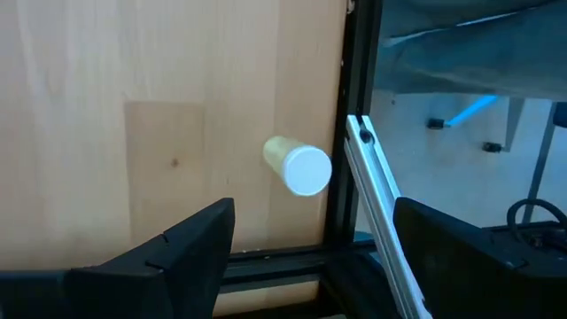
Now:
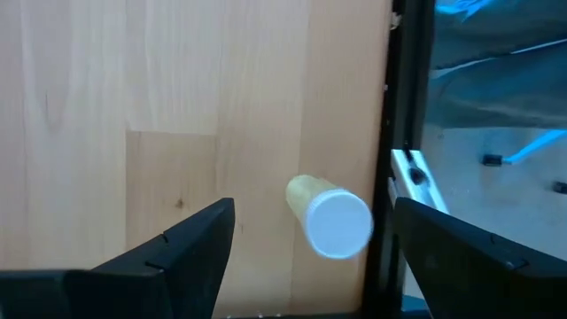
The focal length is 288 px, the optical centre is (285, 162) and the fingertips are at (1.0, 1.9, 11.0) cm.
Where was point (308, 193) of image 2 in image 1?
[282, 150]
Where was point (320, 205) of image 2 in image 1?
[293, 159]
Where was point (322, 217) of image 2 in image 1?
[296, 167]
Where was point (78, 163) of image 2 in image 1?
[81, 130]
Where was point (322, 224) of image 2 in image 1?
[296, 172]
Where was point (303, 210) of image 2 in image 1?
[279, 164]
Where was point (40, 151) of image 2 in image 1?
[44, 119]
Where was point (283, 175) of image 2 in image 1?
[261, 136]
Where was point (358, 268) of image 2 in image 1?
[321, 205]
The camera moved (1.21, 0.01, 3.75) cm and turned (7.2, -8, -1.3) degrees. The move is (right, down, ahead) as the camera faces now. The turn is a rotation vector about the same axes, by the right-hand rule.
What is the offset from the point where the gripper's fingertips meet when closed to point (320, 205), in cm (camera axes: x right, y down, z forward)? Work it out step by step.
Same point in image 1: (293, 159)
Lens distortion: small
Corrected for the turn = (293, 159) rotated by (-7.2, 8, 1.3) degrees = (334, 196)
Parallax in x = 334 - 320 = 14 px
Pixels from centre = 334 - 285 = 49 px
Depth = (focal length * move right - pixels from centre * move ahead) / parallax = (288 * 1.21 - 49 * 3.75) / 14 = (348.48 - 183.75) / 14 = 164.73 / 14 = 11.8 cm
Right of the camera = (x - centre x) * depth / focal length = (320 - 285) * 11.8 / 288 = 1.4 cm
Down from the camera = (y - centre y) * depth / focal length = (205 - 162) * 11.8 / 288 = 1.8 cm
Offset = (right, down, depth) - fingertips = (1.4, 1.8, 11.8) - (1.0, 1.9, 11.0) = (0.4, -0.1, 0.8) cm
If I closed now, would that point be between the fingertips? maybe
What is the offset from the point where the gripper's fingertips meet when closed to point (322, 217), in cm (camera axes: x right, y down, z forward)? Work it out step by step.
Same point in image 1: (296, 167)
Lens distortion: small
Corrected for the turn = (296, 167) rotated by (-7.2, 8, 1.3) degrees = (337, 205)
Parallax in x = 337 - 322 = 15 px
Pixels from centre = 337 - 285 = 52 px
Depth = (focal length * move right - pixels from centre * move ahead) / parallax = (288 * 1.21 - 52 * 3.75) / 15 = (348.48 - 195) / 15 = 153.48 / 15 = 10.2 cm
Right of the camera = (x - centre x) * depth / focal length = (322 - 285) * 10.2 / 288 = 1.3 cm
Down from the camera = (y - centre y) * depth / focal length = (217 - 162) * 10.2 / 288 = 1.9 cm
Offset = (right, down, depth) - fingertips = (1.3, 1.9, 10.2) - (1.0, 1.9, 11.0) = (0.3, 0.0, -0.8) cm
If I closed now, would that point be between the fingertips? yes
